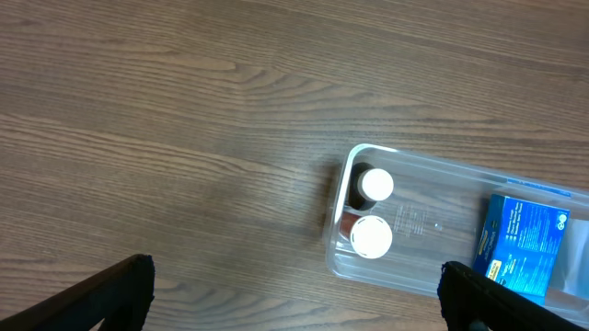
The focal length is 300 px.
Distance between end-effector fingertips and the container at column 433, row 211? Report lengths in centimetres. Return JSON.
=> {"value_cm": 35.0}
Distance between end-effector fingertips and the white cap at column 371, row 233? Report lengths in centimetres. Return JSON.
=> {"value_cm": 15.9}
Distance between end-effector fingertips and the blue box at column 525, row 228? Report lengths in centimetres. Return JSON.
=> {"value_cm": 37.9}
